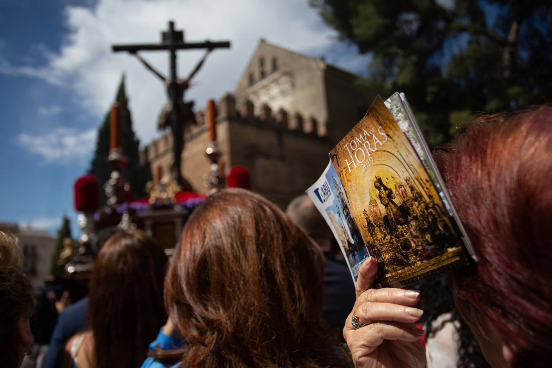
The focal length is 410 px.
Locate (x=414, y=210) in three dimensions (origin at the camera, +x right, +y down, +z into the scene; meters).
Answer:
(0.25, 0.05, 0.75)

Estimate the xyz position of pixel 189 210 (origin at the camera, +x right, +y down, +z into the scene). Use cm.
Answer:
(-82, 25, 385)

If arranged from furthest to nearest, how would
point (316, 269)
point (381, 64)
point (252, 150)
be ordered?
1. point (252, 150)
2. point (381, 64)
3. point (316, 269)

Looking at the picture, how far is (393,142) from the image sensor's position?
0.73m

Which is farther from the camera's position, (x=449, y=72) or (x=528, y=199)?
(x=449, y=72)

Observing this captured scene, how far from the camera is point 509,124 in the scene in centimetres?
75

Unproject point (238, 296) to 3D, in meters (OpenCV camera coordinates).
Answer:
(-0.11, 0.33, 1.21)

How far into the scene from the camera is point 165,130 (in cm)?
541

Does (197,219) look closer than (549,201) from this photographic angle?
No

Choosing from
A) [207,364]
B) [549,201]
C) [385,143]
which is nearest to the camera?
[549,201]

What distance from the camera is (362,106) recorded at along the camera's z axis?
2247 cm

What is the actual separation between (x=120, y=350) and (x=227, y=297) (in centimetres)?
101

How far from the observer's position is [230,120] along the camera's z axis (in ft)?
56.2

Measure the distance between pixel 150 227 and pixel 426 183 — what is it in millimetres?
3203

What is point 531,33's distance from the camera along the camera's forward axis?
11641 millimetres

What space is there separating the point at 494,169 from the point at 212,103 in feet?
11.4

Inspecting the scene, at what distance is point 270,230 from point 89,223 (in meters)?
3.38

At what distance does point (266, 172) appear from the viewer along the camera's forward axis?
18406mm

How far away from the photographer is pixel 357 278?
0.96m

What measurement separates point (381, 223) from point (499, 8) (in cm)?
1458

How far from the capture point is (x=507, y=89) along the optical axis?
1059cm

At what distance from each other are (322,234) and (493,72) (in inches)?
441

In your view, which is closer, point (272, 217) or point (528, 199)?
point (528, 199)
